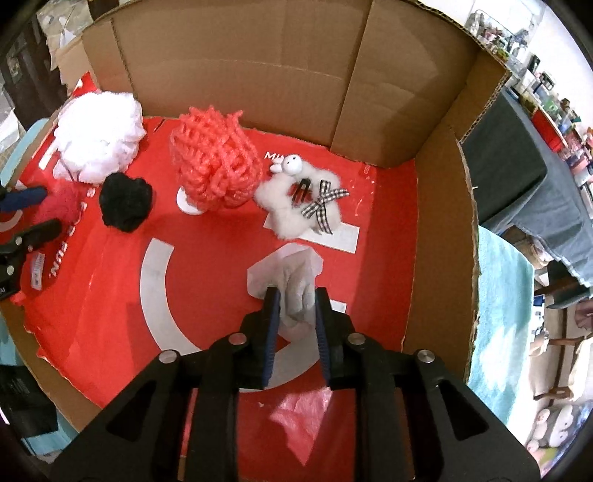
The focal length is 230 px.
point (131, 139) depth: 0.14 m
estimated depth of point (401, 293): 0.12 m
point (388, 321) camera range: 0.12 m
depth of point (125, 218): 0.13 m
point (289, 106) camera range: 0.15 m
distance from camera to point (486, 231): 0.18 m
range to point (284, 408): 0.11 m
